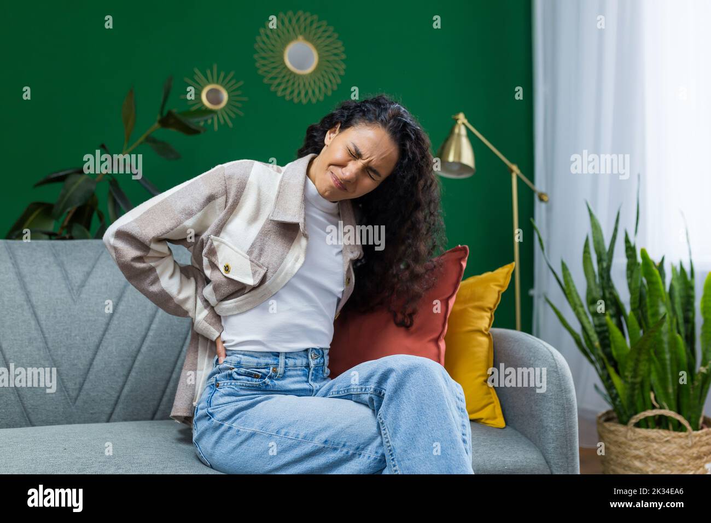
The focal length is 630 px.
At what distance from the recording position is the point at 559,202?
280 cm

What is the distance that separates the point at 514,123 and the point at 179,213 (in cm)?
205

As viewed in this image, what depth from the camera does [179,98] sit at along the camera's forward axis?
9.11 feet

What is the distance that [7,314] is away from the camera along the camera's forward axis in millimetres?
1605

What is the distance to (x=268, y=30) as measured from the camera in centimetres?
283

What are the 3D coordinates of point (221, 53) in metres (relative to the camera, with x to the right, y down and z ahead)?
(-0.59, -0.92, 2.81)

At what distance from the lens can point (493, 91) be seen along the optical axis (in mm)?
2945

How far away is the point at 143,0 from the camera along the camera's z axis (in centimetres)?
277

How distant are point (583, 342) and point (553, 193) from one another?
2.19ft

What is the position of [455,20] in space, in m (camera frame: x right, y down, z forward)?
(0.46, -1.11, 2.92)

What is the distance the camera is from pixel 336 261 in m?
1.49

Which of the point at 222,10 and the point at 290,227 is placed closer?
the point at 290,227

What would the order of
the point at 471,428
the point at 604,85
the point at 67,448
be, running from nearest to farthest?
the point at 67,448
the point at 471,428
the point at 604,85

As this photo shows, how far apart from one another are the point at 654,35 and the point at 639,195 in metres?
0.60

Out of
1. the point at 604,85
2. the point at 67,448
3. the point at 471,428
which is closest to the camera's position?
the point at 67,448

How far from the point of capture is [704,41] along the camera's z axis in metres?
2.21

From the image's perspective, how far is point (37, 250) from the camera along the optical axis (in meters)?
1.71

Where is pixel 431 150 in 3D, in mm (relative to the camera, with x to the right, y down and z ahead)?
(188, -275, 1573)

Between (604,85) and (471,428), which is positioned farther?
(604,85)

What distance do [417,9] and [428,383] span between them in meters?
2.22

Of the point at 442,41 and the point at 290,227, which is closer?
the point at 290,227

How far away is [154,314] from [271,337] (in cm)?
50
